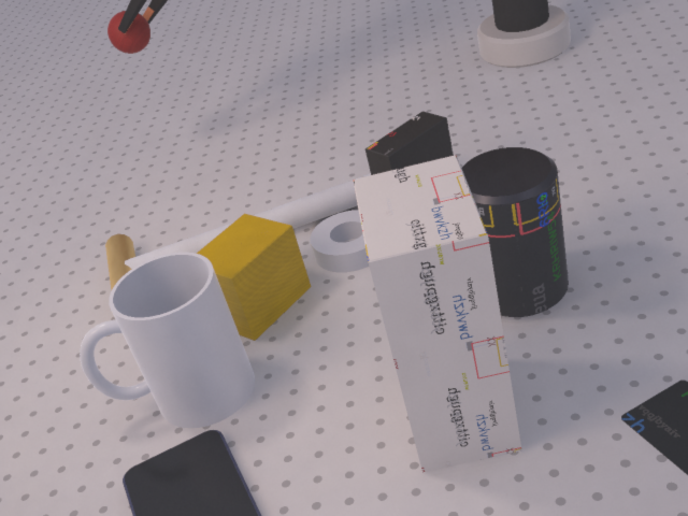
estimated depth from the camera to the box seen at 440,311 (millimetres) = 494
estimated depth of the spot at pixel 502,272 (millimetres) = 641
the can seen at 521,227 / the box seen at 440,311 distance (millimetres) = 149
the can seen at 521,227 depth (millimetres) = 615
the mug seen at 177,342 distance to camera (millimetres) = 603
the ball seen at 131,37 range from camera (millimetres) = 882
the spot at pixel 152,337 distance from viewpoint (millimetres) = 599
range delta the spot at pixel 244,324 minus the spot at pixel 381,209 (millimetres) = 199
